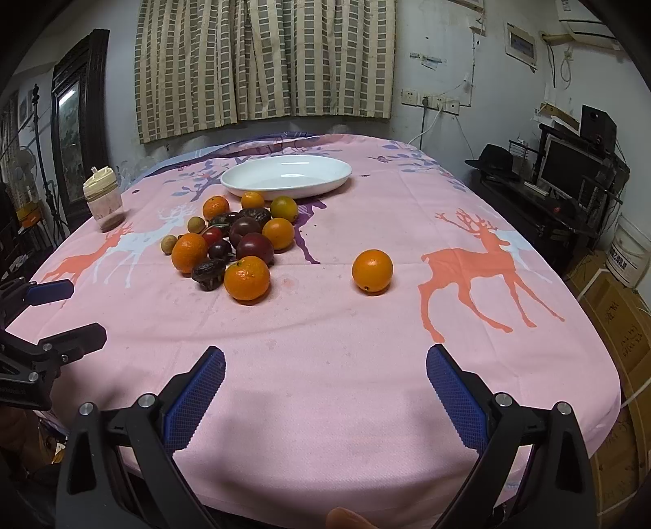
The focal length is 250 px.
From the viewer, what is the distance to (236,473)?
0.101 metres

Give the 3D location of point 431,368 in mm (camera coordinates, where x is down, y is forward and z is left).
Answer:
(42, 103, -48)

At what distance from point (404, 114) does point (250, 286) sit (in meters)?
1.325

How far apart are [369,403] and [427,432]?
0.043 meters

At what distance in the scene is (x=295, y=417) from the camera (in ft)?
0.441

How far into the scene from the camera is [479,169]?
40.38 inches

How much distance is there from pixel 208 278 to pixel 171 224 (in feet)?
0.712

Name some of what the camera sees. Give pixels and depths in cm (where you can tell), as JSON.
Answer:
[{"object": "pink deer-print cloth", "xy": [326, 366], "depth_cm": 16.5}, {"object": "lidded plastic cup", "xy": [103, 200]}]

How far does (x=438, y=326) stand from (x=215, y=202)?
34.1cm

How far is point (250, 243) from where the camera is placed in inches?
9.64

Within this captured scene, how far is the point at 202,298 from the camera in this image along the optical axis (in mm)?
223

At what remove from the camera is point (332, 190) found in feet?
1.405

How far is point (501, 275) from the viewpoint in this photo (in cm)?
24.2

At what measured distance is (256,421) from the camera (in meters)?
0.131

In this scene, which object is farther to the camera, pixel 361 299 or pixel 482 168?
pixel 482 168

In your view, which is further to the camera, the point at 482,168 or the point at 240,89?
the point at 482,168

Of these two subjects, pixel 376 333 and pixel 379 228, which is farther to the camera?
pixel 379 228

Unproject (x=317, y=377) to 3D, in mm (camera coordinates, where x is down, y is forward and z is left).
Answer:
(67, 158, 7)
